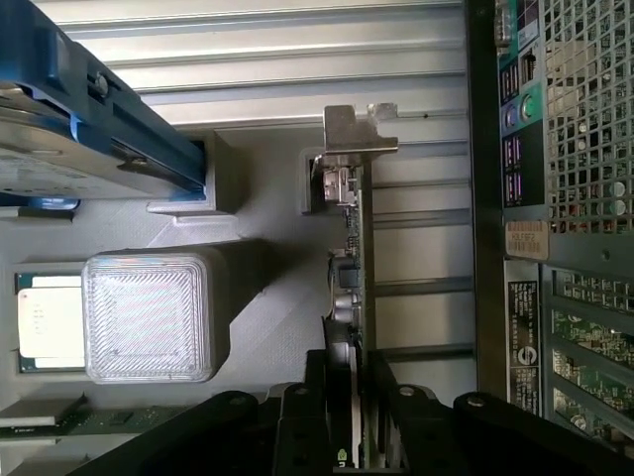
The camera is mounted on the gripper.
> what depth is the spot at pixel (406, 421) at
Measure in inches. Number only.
3.5
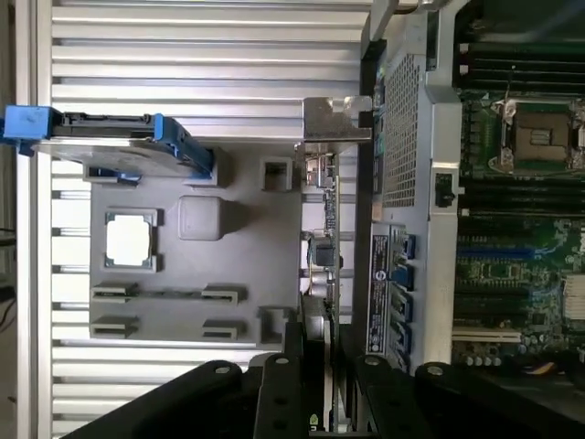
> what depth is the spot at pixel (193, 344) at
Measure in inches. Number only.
14.9
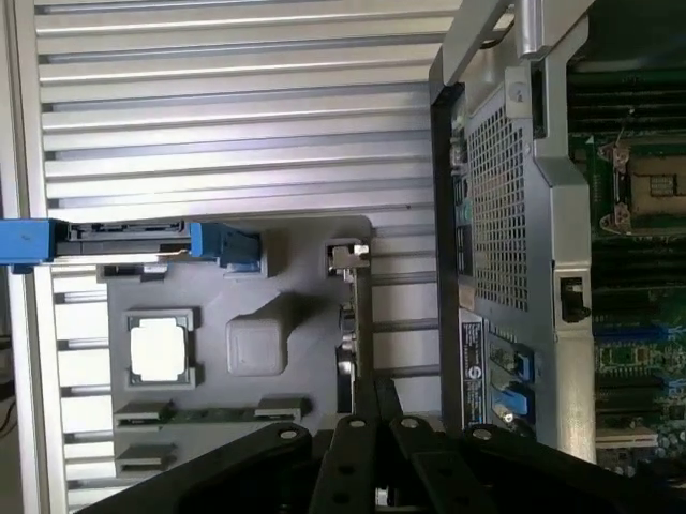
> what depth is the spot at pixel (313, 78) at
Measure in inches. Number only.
13.8
